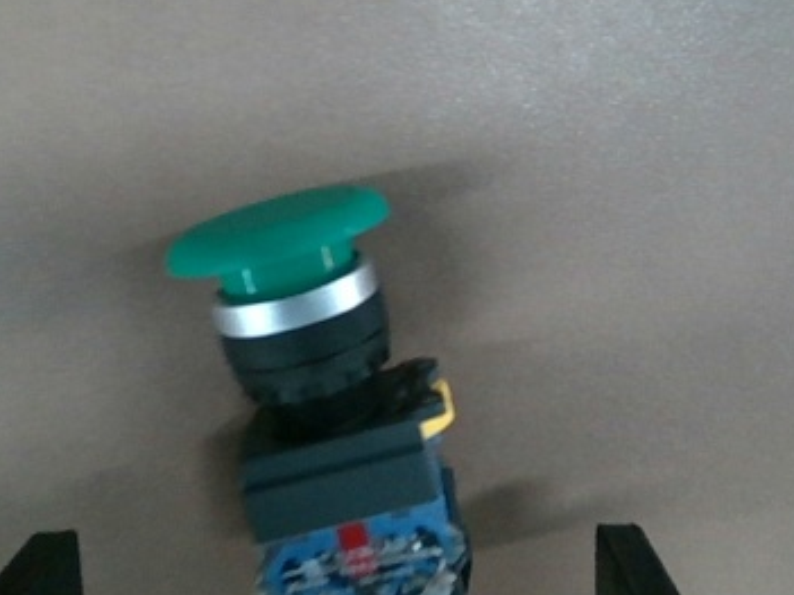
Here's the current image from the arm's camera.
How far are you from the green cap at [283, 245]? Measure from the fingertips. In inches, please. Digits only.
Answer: 2.3
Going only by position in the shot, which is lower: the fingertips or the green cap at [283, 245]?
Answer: the fingertips
